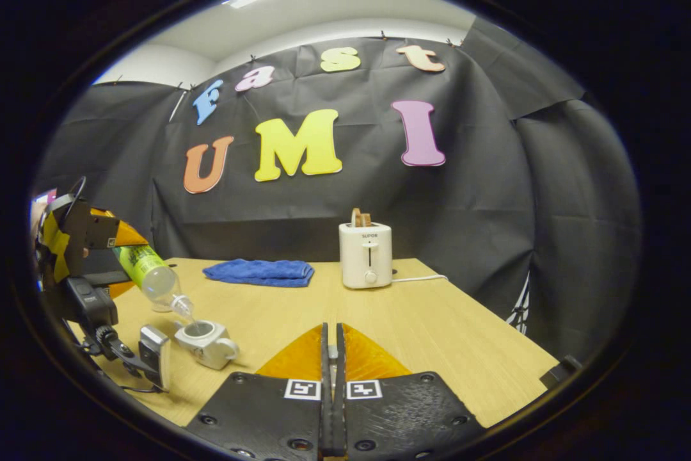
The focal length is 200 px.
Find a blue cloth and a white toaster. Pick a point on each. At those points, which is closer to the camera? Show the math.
Blue cloth: at (257, 273), depth ≈ 56.5 cm
White toaster: at (365, 242), depth ≈ 47.0 cm
Compare the depths: 47.0 < 56.5
Closer: white toaster
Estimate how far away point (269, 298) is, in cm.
44.3
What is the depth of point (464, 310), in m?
0.31
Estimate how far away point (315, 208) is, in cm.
72.3
